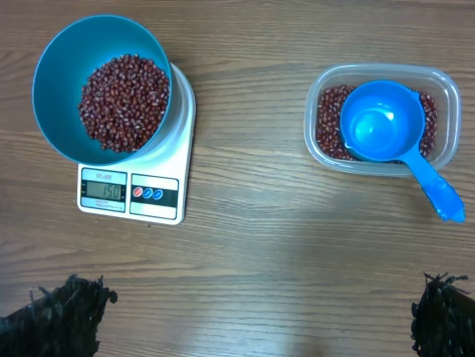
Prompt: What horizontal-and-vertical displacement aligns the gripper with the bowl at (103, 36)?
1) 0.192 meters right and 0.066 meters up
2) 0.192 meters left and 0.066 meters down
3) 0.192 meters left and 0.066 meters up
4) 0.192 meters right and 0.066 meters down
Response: 3)

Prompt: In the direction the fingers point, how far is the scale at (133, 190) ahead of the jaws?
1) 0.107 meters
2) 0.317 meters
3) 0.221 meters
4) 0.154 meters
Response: 2)

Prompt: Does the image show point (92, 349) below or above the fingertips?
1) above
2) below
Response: 2)

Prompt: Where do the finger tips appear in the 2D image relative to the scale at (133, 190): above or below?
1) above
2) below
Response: 2)

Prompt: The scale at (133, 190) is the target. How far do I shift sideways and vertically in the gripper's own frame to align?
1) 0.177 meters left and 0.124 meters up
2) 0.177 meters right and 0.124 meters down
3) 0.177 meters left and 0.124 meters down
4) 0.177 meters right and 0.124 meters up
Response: 3)

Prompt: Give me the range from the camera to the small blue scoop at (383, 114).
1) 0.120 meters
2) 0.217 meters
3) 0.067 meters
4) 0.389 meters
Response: 4)

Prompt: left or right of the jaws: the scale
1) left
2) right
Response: 1)

